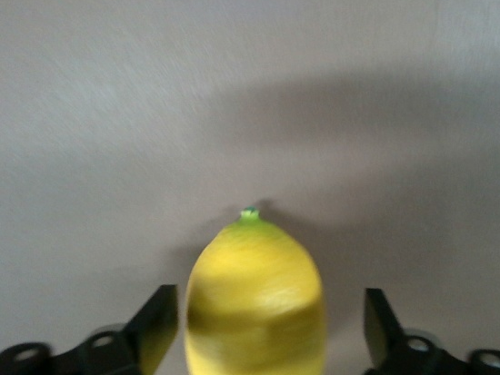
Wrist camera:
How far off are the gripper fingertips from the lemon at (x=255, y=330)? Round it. 3 centimetres
